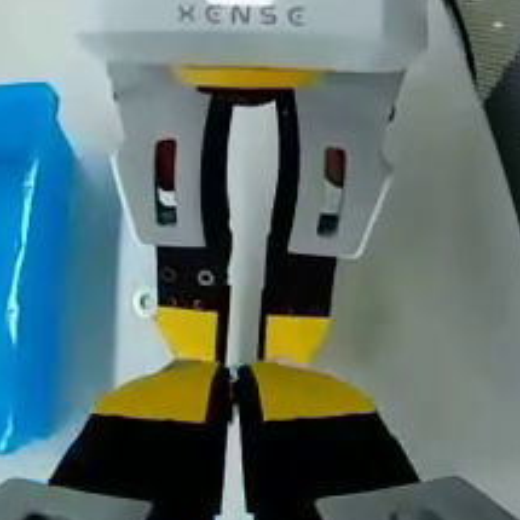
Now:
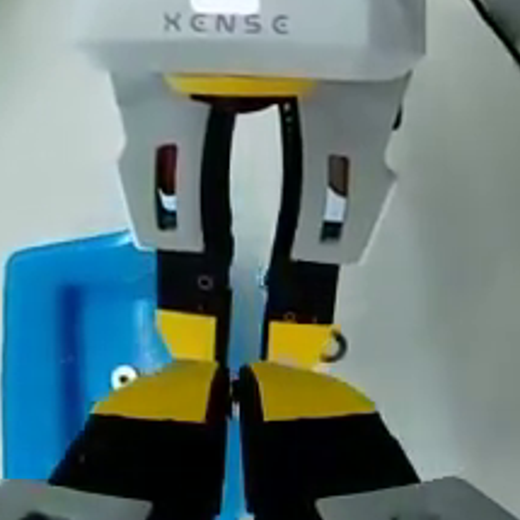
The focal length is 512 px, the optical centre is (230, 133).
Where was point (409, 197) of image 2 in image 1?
hidden
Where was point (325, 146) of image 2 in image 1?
moved
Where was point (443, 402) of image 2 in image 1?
hidden
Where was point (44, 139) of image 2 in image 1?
out of view
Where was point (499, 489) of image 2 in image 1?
hidden
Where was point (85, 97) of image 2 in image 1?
out of view
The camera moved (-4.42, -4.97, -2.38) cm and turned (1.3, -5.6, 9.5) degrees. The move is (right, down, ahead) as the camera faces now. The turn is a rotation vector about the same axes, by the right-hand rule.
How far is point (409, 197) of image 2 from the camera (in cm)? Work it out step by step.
Same point in image 1: hidden, so can't triangulate
Depth by eye ≈ 29.6 cm
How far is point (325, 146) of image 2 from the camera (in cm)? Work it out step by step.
Same point in image 1: it moved, so can't triangulate
Depth by eye ≈ 14.3 cm
